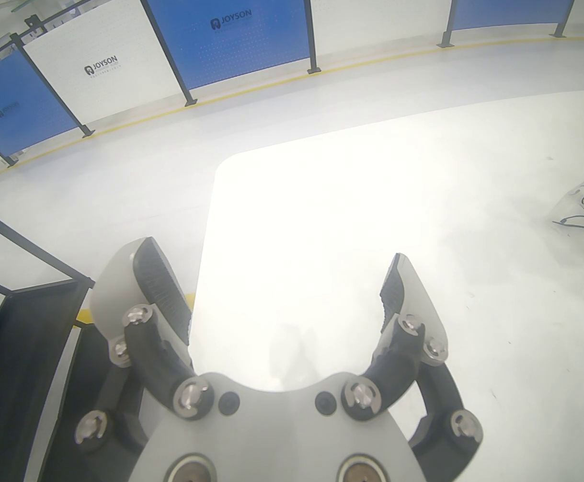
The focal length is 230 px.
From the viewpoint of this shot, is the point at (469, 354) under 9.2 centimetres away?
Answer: No.
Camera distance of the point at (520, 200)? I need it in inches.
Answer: Roughly 11.3 inches.
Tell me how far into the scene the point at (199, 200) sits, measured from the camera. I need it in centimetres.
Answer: Roughly 154.3 centimetres.
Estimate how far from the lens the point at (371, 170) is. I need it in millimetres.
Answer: Roughly 368 millimetres.
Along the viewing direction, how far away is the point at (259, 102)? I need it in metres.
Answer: Roughly 2.318 metres.
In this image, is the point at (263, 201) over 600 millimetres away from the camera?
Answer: No.
